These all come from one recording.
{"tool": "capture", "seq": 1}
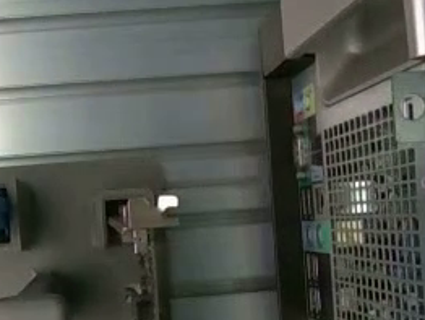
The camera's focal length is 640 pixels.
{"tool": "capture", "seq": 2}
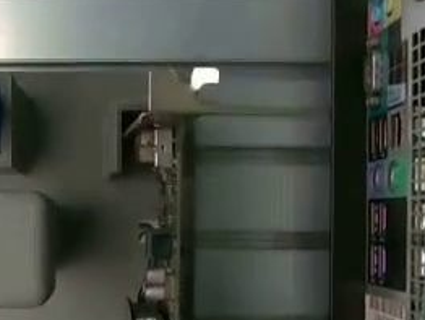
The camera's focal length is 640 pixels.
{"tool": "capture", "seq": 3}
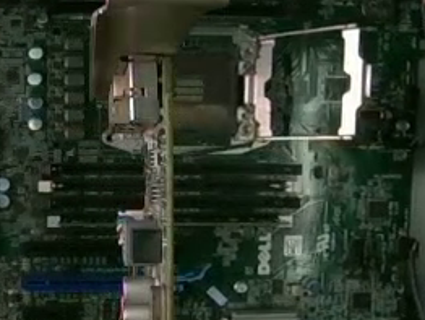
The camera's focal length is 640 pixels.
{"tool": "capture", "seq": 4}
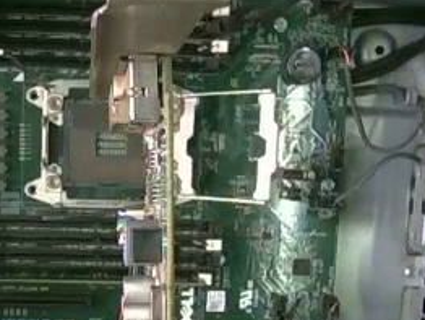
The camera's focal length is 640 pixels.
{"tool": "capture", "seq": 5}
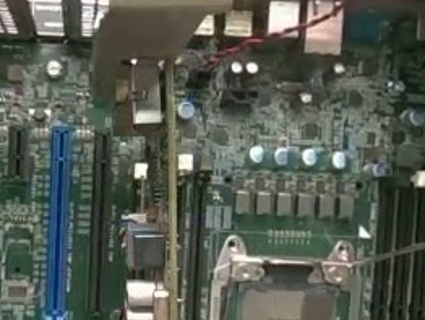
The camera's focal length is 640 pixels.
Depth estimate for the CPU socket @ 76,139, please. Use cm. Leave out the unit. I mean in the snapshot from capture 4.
37.7
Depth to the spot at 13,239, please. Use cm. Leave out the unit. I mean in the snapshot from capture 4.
37.0
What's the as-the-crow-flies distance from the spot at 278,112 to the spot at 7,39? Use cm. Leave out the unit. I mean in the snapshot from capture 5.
13.8
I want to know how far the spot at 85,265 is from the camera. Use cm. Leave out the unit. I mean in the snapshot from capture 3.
38.2
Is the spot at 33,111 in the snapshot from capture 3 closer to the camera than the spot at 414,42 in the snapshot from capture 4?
yep
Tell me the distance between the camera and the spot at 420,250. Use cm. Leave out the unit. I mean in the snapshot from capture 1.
24.4
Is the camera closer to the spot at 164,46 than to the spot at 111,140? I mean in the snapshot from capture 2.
nope
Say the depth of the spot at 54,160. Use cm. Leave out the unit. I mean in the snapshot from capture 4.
37.5
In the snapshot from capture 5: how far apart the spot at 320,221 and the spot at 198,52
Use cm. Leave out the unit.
10.3
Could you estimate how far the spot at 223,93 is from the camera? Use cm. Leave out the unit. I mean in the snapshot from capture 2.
31.1
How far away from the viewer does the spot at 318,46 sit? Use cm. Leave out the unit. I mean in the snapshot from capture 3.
41.1
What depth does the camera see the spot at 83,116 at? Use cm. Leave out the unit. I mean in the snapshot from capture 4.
37.8
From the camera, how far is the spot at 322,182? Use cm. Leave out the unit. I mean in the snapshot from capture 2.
31.2
